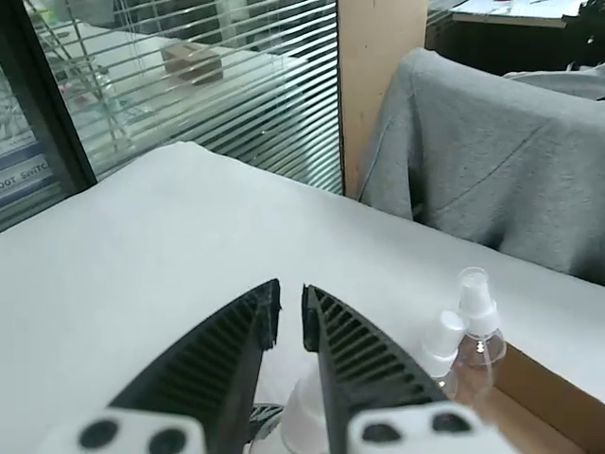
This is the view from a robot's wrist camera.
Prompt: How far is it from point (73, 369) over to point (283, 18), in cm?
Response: roughly 93.6 cm

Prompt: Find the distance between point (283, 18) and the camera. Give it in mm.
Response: roughly 1060 mm

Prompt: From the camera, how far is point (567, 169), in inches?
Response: roughly 15.0 in

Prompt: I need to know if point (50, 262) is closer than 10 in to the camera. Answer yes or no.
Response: no

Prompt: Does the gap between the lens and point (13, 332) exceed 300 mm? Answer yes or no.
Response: yes

